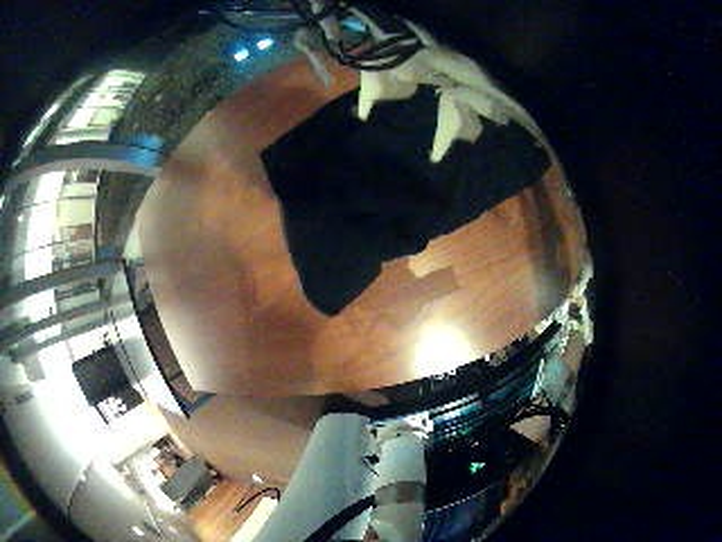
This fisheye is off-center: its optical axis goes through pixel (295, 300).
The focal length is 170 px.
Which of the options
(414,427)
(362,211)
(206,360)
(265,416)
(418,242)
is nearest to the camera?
(418,242)

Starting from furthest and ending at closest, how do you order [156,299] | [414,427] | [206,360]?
[156,299], [206,360], [414,427]

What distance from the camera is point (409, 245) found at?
13.4 cm

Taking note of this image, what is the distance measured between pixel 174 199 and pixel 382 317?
0.46 metres

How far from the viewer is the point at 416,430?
0.765 feet

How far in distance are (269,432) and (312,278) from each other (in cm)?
202.5

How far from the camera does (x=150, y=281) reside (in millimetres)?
404

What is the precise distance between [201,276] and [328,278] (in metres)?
0.25

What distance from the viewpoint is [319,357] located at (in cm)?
23.8

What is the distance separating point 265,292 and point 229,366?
0.634ft

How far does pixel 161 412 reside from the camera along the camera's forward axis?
11.802ft

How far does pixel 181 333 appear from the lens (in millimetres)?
376

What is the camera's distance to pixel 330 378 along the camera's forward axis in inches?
9.37

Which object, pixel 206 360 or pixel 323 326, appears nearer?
pixel 323 326

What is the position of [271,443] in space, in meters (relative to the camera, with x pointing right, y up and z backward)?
(-0.257, -1.680, -1.592)

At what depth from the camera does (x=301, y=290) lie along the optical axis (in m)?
0.23

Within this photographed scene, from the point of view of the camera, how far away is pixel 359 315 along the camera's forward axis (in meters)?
0.20

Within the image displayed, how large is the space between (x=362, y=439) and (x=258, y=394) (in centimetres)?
90.4

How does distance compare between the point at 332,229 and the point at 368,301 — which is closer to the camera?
the point at 332,229

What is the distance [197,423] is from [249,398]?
2.05m

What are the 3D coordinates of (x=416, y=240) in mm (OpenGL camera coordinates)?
(114, 56, -130)

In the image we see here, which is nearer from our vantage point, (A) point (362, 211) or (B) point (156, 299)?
(A) point (362, 211)

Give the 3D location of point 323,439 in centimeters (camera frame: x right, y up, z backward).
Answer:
(18.4, -85.5, -84.6)
